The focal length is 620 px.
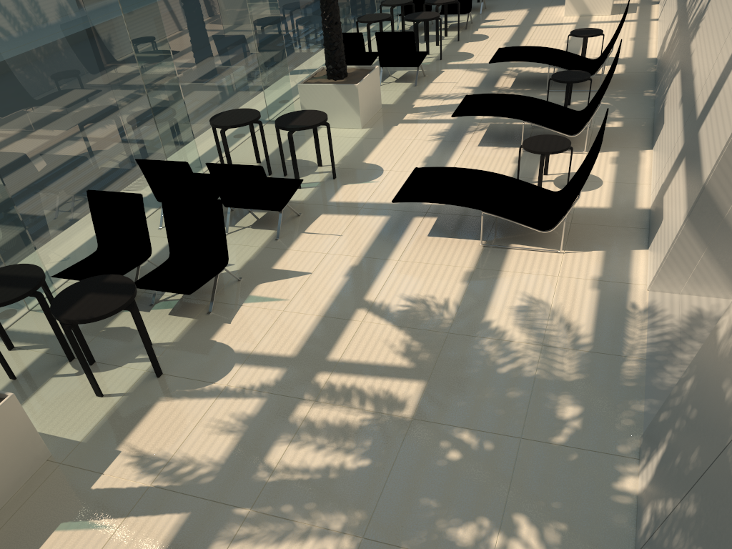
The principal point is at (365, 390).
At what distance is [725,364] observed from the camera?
334 cm

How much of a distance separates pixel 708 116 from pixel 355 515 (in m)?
4.83

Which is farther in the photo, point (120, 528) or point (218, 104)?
point (218, 104)

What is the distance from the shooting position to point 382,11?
45.7 ft

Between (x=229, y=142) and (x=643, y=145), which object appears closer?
(x=643, y=145)

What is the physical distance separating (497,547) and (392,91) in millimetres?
9553

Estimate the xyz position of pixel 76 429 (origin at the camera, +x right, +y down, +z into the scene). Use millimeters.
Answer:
(-2334, 319, 5031)

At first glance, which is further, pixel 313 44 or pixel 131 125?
pixel 313 44

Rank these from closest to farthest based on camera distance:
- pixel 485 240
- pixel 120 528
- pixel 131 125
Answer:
1. pixel 120 528
2. pixel 485 240
3. pixel 131 125

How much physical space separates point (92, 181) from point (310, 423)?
4307 mm

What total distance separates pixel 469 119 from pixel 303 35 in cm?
369

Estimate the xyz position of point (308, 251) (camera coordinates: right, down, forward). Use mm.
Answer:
(-638, -1536, 6912)

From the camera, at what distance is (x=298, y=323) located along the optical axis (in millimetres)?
5885

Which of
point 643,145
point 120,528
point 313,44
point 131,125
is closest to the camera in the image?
point 120,528

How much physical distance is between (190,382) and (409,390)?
190 centimetres

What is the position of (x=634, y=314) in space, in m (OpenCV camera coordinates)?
(2.38, -0.67, 5.52)

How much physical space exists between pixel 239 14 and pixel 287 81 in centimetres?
114

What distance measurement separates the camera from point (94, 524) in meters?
4.28

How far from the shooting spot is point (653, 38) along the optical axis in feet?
39.8

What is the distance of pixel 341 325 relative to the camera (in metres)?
5.80

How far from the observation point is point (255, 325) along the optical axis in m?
5.92

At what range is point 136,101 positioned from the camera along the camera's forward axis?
746 centimetres

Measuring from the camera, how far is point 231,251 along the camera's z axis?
7.07 m
